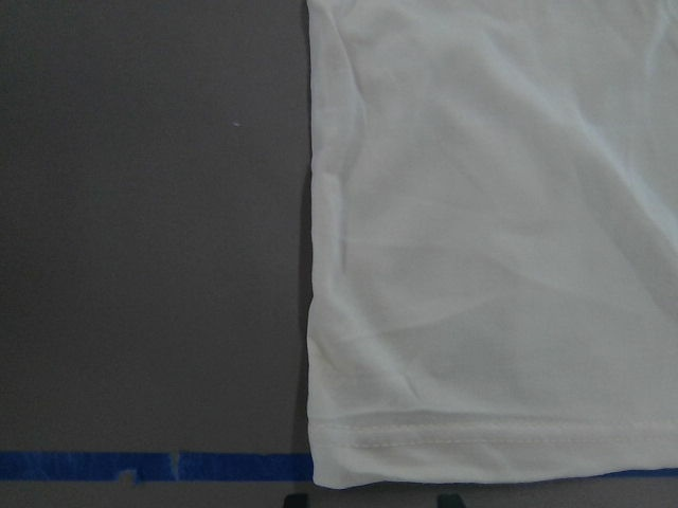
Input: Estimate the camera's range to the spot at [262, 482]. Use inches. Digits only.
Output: 7.1
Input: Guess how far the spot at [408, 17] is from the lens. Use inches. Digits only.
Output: 7.9
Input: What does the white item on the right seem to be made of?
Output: Thin, soft fabric
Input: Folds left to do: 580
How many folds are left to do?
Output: There are 580 folds left to do.
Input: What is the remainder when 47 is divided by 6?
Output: 5
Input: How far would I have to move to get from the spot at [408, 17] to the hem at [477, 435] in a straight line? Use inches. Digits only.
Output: 6.6
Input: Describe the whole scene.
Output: A white garment or piece of cloth with a stitched lower edge lies on a plain dark grey surface, filling the right side of the view. A strip of blue tape runs across the surface near the bottom and passes under the cloth. The tips of two dark gripper fingers just show at the bottom edge.
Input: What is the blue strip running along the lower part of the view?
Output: Blue tape
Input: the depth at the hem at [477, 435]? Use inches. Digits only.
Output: 7.4
